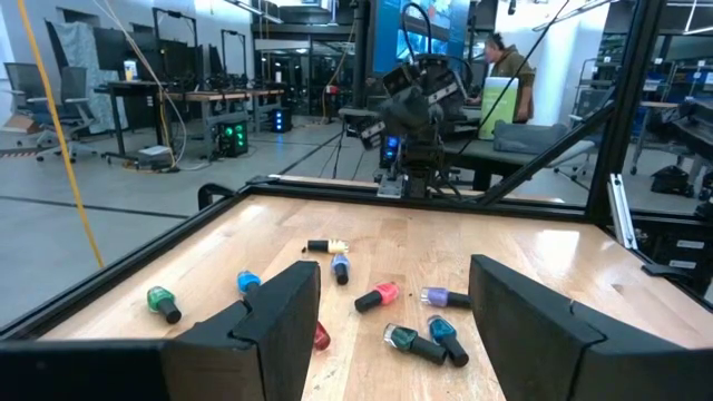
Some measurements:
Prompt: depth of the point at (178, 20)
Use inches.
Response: 179.7 in.

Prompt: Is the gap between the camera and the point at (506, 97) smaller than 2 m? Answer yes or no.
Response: Yes.

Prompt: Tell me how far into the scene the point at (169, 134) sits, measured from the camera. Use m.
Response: 4.358 m.

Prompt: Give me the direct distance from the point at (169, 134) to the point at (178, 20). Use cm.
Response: 151.1 cm.

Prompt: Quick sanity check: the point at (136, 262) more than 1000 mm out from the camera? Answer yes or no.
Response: No.

